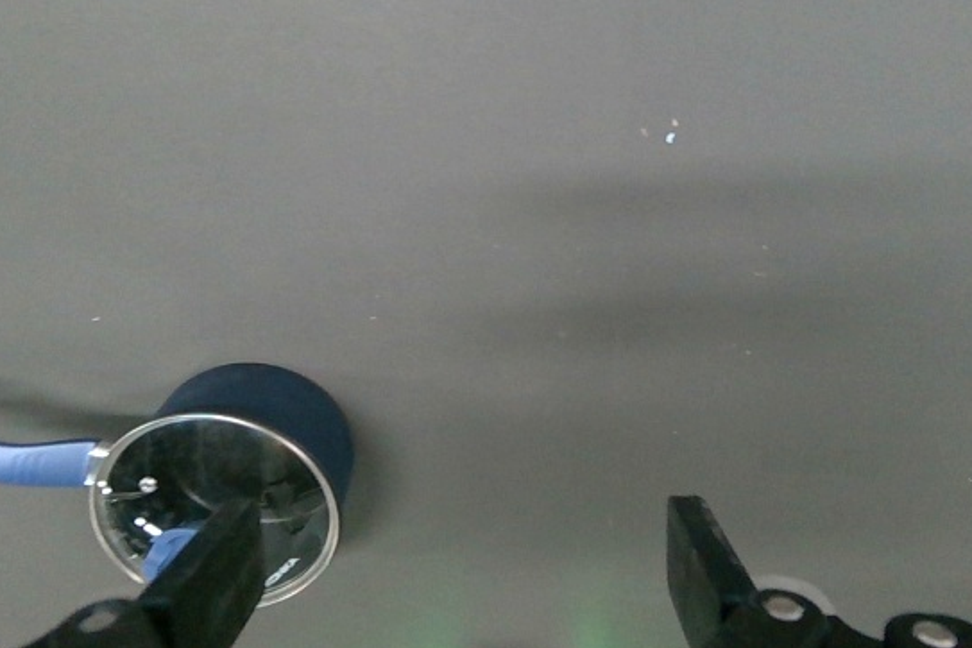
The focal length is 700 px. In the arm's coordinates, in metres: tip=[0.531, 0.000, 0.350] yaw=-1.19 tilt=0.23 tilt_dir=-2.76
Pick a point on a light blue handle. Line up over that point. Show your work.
Light blue handle: pixel (52, 464)
Going straight down, the gripper lands at: (494, 211)
Gap right in the image ≈ -0.310 m
Gap up in the image ≈ -0.157 m
Image right, in the arm's axes = (cos(yaw), sin(yaw)) = (cos(-1.19), sin(-1.19)) = (0.372, -0.928)
Image up, in the arm's axes = (-sin(yaw), cos(yaw)) = (0.928, 0.372)
Move = gap right × image right + gap up × image up = -0.310 × (0.372, -0.928) + (-0.157) × (0.928, 0.372) = (-0.261, 0.229) m
Target = tip + move = (0.531, 0.000) + (-0.261, 0.229) = (0.270, 0.229) m
Distance to move = √((-0.261)² + 0.229²) = 0.347 m
Lined up before the move (within 0.02 m)? 0.347 ≥ 0.02, so no
